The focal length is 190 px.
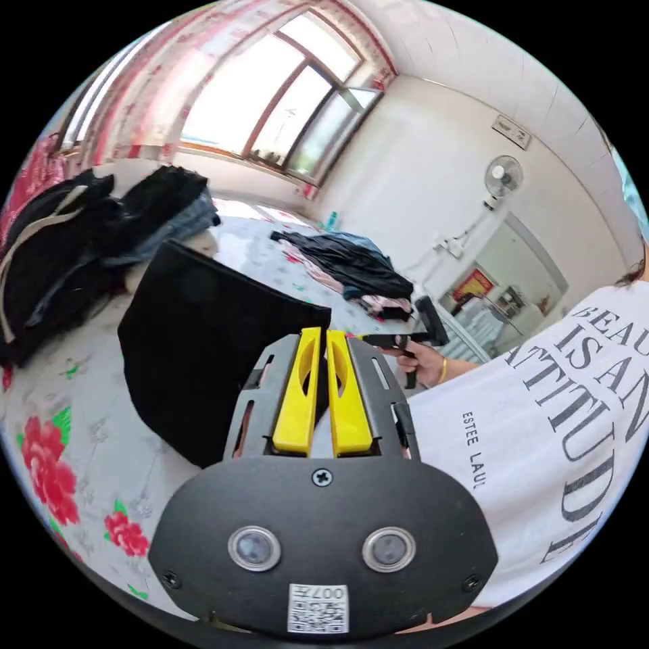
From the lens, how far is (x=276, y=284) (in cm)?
85.9

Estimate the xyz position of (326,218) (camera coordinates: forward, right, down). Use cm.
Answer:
(273.2, -0.1, -177.6)

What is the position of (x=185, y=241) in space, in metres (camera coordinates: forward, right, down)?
(0.491, -0.467, -0.293)

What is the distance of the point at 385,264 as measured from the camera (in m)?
1.289

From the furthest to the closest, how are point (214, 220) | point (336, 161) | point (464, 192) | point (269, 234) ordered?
1. point (336, 161)
2. point (464, 192)
3. point (269, 234)
4. point (214, 220)

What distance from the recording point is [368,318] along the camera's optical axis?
1054 millimetres

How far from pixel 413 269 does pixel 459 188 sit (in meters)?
1.287

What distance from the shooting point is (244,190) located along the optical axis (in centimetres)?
190.2

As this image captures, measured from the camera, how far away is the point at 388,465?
0.049 meters

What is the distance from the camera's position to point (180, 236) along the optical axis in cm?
45.9

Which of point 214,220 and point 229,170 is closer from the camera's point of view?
point 214,220

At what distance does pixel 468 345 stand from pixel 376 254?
1.933 metres

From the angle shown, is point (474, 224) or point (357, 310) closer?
point (357, 310)

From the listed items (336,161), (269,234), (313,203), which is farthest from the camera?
(313,203)

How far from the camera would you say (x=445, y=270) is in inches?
85.34

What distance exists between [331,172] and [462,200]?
193.1 centimetres

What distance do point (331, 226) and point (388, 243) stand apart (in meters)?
0.862

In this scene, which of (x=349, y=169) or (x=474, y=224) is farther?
(x=349, y=169)

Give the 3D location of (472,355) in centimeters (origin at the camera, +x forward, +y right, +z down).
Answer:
(219.1, 204.1, 35.3)

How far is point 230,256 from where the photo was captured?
33.56 inches

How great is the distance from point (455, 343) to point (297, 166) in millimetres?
3437

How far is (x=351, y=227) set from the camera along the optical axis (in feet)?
8.521

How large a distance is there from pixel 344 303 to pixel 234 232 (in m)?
0.871
